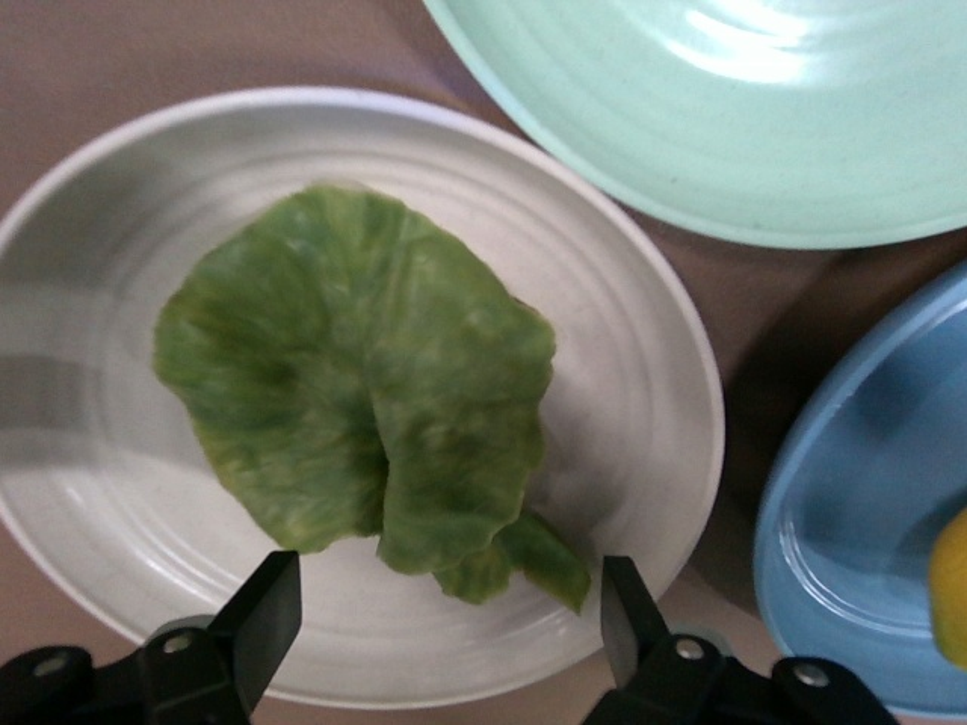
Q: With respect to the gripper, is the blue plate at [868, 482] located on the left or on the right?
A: Right
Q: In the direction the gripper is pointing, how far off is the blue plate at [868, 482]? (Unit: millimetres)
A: Approx. 22mm
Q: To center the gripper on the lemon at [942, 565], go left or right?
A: Right
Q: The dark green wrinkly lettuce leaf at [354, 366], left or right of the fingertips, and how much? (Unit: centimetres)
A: 2cm to the left
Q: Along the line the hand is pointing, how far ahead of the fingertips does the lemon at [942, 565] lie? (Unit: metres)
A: Approx. 0.02m
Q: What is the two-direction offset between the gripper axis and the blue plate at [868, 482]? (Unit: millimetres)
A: 131mm to the right; 24mm up
